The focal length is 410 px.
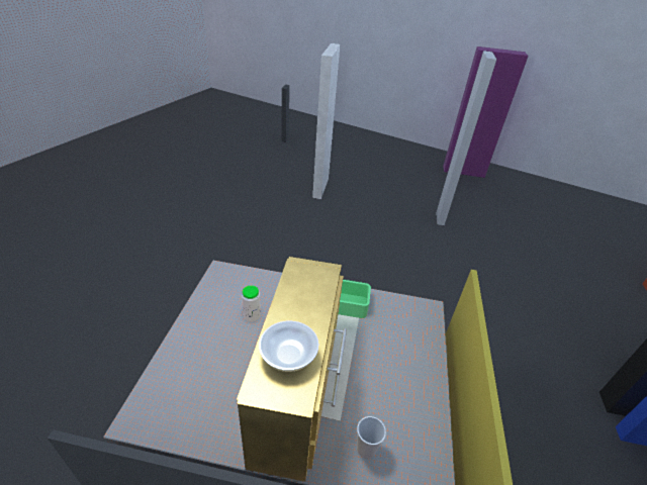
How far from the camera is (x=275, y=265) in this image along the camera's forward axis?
2801 millimetres

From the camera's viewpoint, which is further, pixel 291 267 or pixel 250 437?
pixel 291 267

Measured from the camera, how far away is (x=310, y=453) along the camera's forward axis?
1026 millimetres

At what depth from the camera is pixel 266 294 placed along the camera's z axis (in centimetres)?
159.8

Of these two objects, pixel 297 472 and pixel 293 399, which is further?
pixel 297 472

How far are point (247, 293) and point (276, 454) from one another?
555 mm

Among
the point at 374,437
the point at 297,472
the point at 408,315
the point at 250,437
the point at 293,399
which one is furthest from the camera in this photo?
the point at 408,315

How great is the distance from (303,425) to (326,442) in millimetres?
319

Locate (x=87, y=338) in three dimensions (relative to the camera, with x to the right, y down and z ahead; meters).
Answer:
(-1.295, 0.530, 2.225)

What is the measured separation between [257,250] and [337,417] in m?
1.83

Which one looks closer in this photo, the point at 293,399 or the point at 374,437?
the point at 293,399

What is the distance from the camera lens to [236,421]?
1.19 meters

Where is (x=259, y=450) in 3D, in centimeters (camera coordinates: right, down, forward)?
(-15.9, 51.4, 100.3)

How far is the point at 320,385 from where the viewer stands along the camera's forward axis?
95.1cm

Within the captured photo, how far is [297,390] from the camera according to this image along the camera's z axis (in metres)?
0.92

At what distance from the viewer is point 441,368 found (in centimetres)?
138.5

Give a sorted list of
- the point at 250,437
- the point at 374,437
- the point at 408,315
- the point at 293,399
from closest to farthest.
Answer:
the point at 293,399, the point at 250,437, the point at 374,437, the point at 408,315

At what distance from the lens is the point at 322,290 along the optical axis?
1169 millimetres

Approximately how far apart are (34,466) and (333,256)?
195.8 centimetres

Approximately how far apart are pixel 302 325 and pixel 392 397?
1.571 ft

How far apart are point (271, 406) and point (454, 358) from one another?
35.87 inches

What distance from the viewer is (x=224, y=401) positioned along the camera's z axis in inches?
48.68

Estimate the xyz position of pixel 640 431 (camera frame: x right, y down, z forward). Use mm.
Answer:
(1491, 892, 1908)
